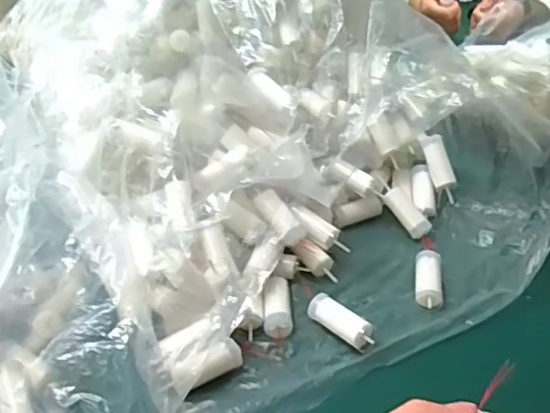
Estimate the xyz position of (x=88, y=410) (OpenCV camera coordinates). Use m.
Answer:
(-0.104, 0.113, 0.344)

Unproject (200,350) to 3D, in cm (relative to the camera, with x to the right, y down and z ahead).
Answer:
(-4.6, 9.0, 38.5)

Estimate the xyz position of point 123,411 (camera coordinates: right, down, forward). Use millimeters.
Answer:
(-84, 113, 344)

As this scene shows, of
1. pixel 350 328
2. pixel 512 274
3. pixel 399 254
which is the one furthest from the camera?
pixel 399 254

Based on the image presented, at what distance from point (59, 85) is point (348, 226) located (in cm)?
28.9

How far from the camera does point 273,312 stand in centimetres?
45.8

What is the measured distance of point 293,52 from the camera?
1.850ft

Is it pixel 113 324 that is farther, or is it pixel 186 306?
pixel 186 306

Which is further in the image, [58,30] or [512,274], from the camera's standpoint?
[58,30]

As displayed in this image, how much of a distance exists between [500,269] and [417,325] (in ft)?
0.305

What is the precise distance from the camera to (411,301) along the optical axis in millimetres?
486

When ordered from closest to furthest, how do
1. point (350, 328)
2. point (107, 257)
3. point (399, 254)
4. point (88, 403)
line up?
1. point (88, 403)
2. point (107, 257)
3. point (350, 328)
4. point (399, 254)

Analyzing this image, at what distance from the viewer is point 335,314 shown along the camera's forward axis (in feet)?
1.482

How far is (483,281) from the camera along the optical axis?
48.6 centimetres

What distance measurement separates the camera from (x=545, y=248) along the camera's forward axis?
1.592ft

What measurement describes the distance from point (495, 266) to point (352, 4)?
0.257 metres

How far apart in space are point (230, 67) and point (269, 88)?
0.124 ft

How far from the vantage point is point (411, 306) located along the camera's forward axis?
1.580 ft

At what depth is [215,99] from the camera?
52.9cm

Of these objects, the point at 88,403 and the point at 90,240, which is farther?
the point at 90,240

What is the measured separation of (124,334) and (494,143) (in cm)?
35.9

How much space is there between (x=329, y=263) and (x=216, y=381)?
0.457ft

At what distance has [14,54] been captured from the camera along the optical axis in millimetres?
725
